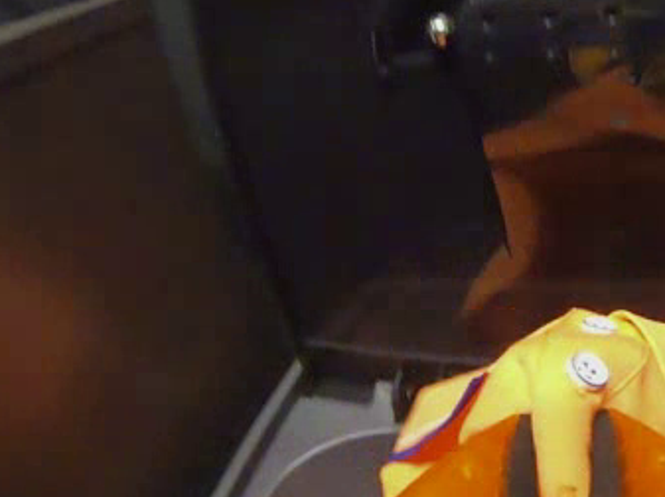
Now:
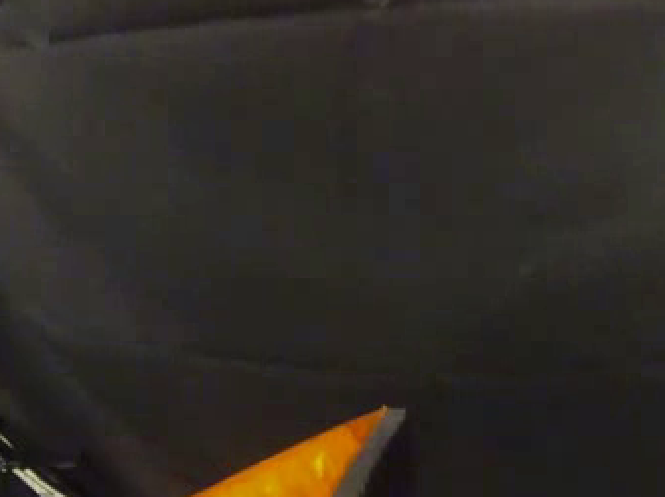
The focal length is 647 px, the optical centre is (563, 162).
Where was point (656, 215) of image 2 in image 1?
out of view
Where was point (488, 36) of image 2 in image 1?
out of view
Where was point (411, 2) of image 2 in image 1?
out of view
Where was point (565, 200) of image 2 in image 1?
out of view
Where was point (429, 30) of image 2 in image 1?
out of view
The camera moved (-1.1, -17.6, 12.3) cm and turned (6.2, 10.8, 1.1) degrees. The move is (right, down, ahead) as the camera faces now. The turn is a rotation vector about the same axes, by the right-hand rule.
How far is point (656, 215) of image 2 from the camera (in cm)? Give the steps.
In image 1: out of view, so can't triangulate
Estimated depth ≈ 49.9 cm
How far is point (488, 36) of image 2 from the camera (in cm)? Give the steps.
In image 1: out of view, so can't triangulate
Estimated depth ≈ 44.0 cm
